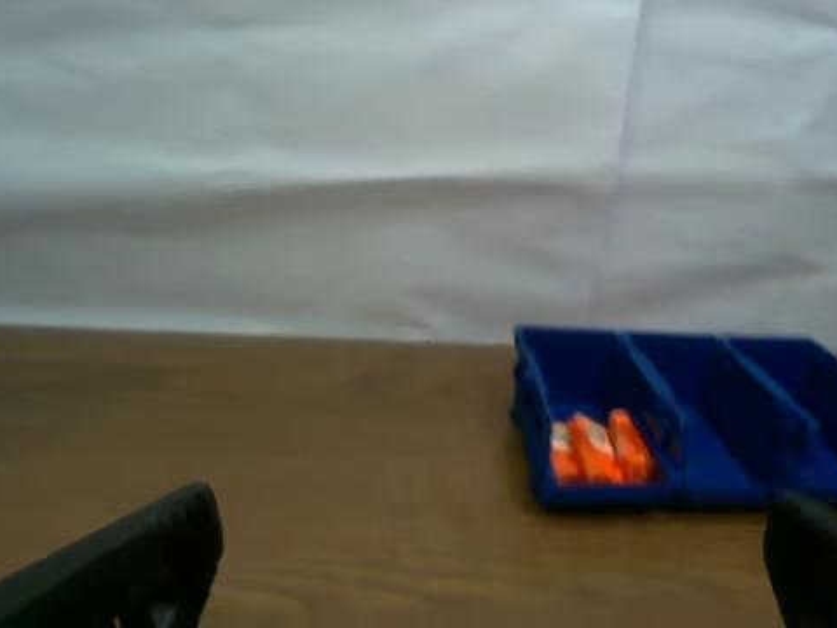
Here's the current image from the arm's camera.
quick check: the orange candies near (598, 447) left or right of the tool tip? right
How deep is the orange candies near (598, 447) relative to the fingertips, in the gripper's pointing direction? about 27 centimetres
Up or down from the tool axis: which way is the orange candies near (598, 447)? down
